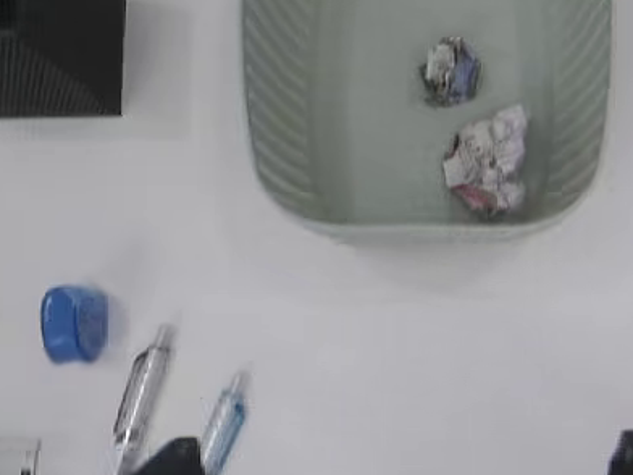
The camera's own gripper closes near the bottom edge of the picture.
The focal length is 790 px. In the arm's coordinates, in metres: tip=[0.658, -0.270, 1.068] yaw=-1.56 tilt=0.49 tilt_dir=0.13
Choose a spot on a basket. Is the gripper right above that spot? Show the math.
Basket: at (272, 79)
Spot straight below the gripper: (427, 373)
Offset right in the picture ≈ -0.070 m
Offset up in the picture ≈ 0.141 m
Picture right, in the arm's axes = (cos(yaw), sin(yaw)) = (cos(-1.56), sin(-1.56)) = (0.011, -1.000)
Picture up, in the arm's axes = (-sin(yaw), cos(yaw)) = (1.000, 0.011)
Move = offset right × picture right + offset up × picture up = -0.070 × (0.011, -1.000) + 0.141 × (1.000, 0.011) = (0.140, 0.072) m
Target = tip + move = (0.658, -0.270) + (0.140, 0.072) = (0.798, -0.198) m
Distance to move = √(0.140² + 0.072²) = 0.157 m
Lined up (within 0.02 m)? 0.157 ≥ 0.02, so no
